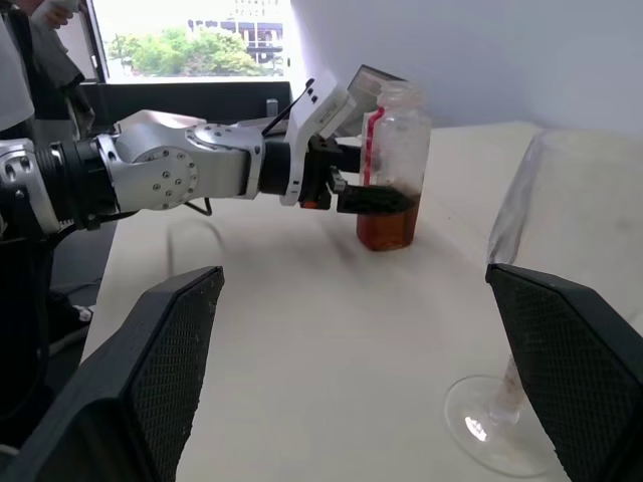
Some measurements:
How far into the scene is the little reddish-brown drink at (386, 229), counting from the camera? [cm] 40.3cm from the camera.
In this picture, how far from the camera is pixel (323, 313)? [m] Roughly 0.326m from the viewpoint.
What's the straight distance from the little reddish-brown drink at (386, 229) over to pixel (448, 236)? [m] It comes to 0.083m.
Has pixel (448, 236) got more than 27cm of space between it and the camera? yes
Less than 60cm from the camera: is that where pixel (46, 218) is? yes
